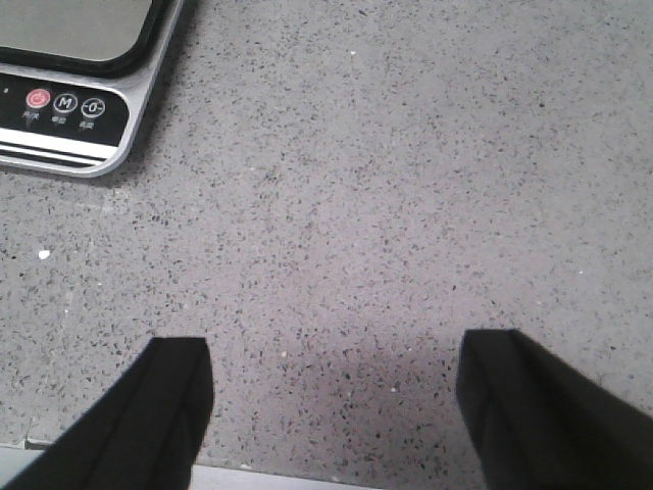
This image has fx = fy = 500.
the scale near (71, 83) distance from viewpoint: 27 cm
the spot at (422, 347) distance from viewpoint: 25 cm
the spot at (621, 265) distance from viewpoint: 27 cm
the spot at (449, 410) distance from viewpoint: 24 cm
